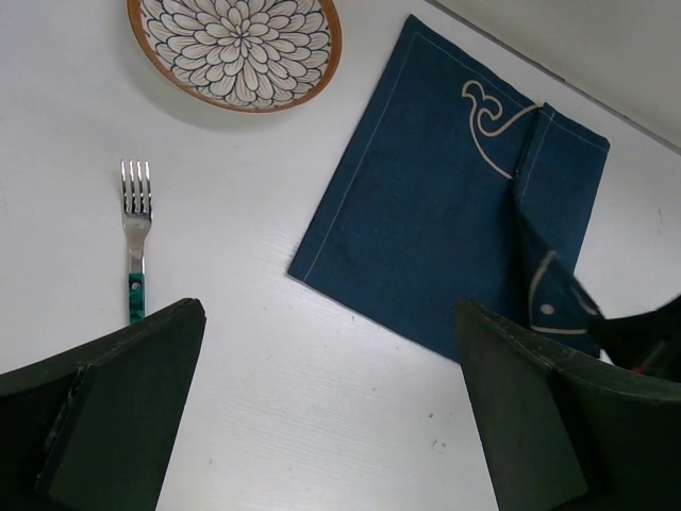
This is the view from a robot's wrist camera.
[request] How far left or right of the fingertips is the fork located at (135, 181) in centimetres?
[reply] 18.2 cm to the left
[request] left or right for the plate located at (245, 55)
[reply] left
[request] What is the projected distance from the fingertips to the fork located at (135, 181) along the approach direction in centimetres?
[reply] 21.2 cm
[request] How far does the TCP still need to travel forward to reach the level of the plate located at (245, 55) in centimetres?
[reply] 35.2 cm
